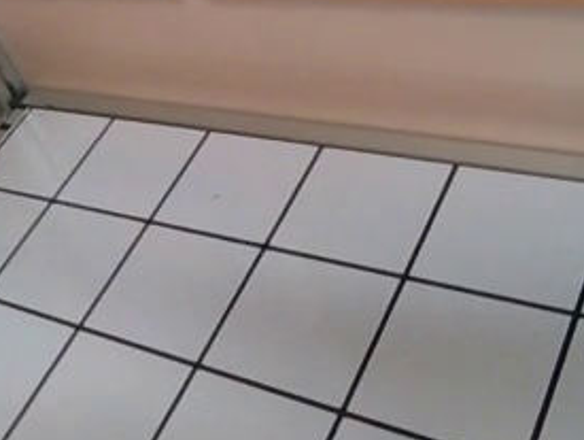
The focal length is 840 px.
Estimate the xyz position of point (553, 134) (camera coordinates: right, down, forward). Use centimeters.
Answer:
(17.0, -5.6, 59.0)

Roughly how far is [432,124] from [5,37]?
16.30 inches

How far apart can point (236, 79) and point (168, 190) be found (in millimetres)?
111

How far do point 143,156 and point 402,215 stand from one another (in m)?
0.226

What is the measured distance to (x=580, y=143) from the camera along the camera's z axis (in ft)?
1.914

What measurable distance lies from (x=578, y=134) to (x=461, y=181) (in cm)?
7.9

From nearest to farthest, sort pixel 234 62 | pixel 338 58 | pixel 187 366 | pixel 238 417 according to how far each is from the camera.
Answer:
pixel 238 417 < pixel 187 366 < pixel 338 58 < pixel 234 62

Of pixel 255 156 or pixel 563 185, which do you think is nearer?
pixel 563 185

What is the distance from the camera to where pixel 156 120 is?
70.9 cm

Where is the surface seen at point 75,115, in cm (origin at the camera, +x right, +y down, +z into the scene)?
(-19.5, -9.4, 74.2)

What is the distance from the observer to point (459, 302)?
1.696 feet

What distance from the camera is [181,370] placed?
1.735ft

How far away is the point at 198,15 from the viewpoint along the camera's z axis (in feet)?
2.128

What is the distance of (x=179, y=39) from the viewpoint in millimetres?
677

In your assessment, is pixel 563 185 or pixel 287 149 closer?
pixel 563 185

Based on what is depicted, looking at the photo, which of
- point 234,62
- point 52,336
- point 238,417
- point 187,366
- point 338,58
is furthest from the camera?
point 234,62

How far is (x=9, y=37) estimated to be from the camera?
0.773 m

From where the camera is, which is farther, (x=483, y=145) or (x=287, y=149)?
(x=287, y=149)

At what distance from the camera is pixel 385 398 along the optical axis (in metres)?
0.485

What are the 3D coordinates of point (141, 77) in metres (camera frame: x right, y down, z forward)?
(-0.134, -0.126, 0.737)

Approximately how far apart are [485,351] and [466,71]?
0.642 ft

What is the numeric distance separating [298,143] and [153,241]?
0.132 metres

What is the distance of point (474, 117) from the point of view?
2.001ft
